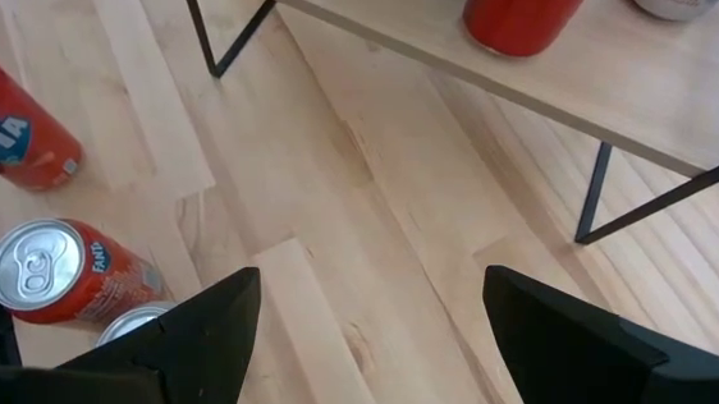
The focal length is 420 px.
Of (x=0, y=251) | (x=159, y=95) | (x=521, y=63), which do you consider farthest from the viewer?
(x=159, y=95)

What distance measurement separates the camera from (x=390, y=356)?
34.7 cm

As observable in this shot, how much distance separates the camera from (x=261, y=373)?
0.330 meters

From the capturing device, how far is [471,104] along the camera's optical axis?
0.453 metres

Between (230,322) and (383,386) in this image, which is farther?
(383,386)

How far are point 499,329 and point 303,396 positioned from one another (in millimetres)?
271

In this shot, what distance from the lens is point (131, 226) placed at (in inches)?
14.34

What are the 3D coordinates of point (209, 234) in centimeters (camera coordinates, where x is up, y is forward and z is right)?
(-3.0, 37.0, -13.6)

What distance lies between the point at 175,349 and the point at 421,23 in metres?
0.287

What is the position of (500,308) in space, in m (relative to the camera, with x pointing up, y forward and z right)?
(-0.026, 0.100, 0.034)

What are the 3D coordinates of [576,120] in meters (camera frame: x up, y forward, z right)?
(0.054, 0.284, 0.144)

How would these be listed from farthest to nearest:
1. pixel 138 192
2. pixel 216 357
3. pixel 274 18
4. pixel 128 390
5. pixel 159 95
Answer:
pixel 274 18
pixel 159 95
pixel 138 192
pixel 216 357
pixel 128 390

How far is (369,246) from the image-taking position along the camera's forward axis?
0.382 metres

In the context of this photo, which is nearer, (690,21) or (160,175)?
(690,21)

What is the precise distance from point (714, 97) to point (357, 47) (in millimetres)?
315

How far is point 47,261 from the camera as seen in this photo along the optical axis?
23.3cm

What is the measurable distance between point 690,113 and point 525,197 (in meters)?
0.152

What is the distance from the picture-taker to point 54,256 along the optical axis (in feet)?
0.771

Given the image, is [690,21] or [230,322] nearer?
[230,322]

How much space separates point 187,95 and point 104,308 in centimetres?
24.0

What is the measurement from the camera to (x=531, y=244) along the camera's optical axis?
40.0cm

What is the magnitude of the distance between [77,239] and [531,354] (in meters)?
0.256

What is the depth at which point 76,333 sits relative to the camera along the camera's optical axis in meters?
0.328
